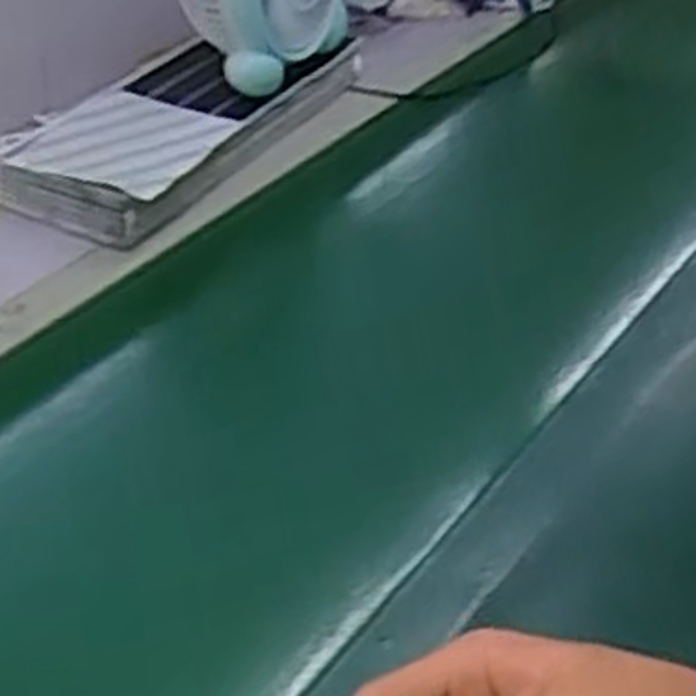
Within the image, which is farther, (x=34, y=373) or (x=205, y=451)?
(x=205, y=451)

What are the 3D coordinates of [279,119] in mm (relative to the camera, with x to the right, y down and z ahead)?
(-75, -246, 1295)

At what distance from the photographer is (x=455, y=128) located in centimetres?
149.8

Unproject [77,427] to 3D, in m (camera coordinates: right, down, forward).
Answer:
(-0.263, 0.077, 1.144)

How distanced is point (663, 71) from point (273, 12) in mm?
803

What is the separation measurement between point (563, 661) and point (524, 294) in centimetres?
135.0

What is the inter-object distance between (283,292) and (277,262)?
0.126 feet

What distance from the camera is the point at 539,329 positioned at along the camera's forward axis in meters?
1.757

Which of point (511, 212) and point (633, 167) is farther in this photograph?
point (633, 167)

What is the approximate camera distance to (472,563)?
2.812ft

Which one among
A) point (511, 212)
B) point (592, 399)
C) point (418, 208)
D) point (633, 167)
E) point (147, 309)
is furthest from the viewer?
point (633, 167)

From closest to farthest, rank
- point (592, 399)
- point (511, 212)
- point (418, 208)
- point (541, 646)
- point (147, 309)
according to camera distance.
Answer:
1. point (541, 646)
2. point (592, 399)
3. point (147, 309)
4. point (418, 208)
5. point (511, 212)

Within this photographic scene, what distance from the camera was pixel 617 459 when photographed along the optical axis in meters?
0.970

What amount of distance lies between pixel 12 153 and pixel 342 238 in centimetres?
39.2

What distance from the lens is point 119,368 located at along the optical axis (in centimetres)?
113.7

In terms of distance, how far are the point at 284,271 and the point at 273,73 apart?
0.210m

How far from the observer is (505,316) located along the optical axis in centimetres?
170.8

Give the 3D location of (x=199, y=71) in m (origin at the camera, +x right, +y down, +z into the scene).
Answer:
(-0.160, -0.296, 1.283)

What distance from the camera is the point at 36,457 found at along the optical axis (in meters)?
1.131

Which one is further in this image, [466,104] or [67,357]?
[466,104]

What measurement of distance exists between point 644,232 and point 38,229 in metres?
1.064

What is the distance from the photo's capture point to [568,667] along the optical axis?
0.380 meters

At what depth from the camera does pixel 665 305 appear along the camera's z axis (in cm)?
116.3
